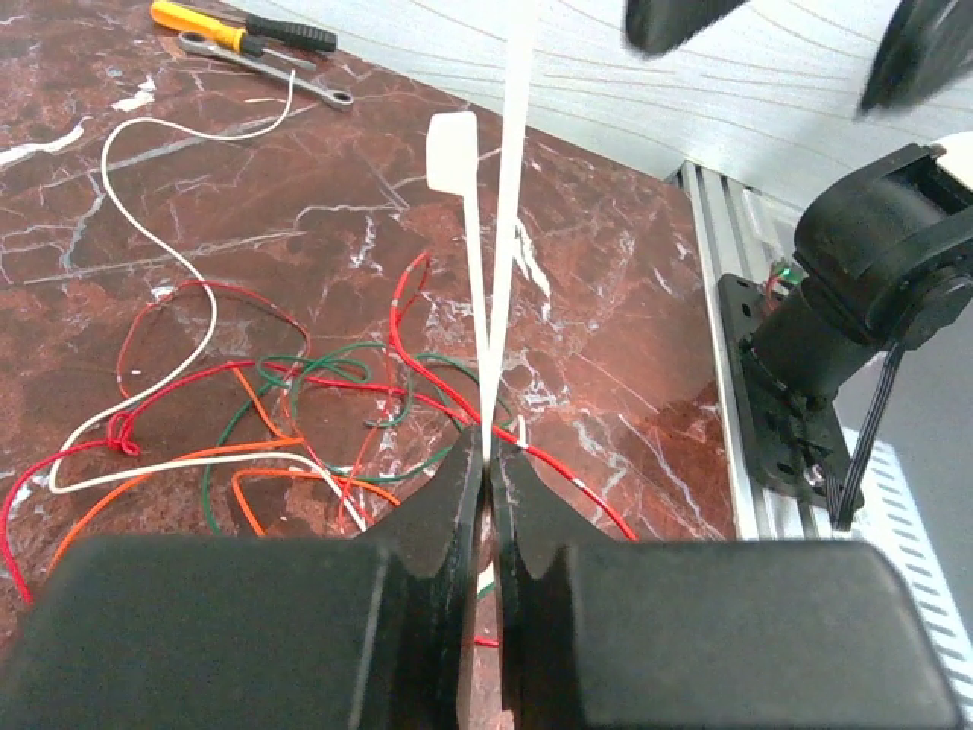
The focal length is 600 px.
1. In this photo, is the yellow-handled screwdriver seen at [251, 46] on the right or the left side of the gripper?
left
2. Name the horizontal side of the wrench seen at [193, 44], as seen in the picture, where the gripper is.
right
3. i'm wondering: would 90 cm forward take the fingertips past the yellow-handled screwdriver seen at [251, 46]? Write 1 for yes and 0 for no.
1
